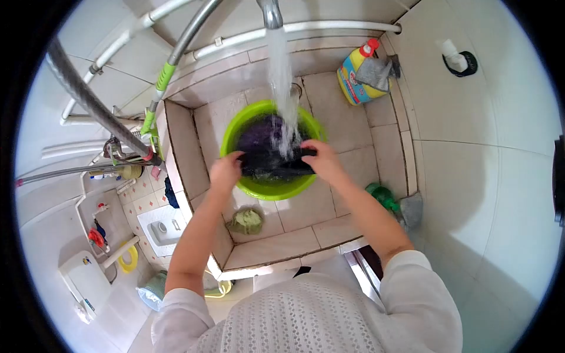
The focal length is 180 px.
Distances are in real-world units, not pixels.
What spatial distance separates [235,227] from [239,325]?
43.6cm

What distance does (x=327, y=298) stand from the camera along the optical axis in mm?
249

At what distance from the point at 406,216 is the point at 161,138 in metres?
0.74

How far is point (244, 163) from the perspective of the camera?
479mm

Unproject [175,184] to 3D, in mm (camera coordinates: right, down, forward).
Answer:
(-308, 8, 406)

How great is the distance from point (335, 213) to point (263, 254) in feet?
0.97

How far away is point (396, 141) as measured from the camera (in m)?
0.45

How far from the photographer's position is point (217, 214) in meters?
0.36

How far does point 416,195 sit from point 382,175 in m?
0.16

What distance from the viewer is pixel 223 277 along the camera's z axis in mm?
470

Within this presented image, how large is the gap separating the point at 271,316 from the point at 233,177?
296mm

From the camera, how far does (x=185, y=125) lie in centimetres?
46.9

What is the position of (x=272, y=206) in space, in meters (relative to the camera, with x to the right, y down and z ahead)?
(-0.067, 0.086, 0.611)

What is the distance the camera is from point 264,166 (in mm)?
466

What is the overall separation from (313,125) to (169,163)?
15.97 inches

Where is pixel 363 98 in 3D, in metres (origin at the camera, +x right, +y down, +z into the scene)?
(0.212, -0.248, 0.468)

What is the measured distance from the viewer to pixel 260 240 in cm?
62.6

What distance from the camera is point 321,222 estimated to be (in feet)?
2.09
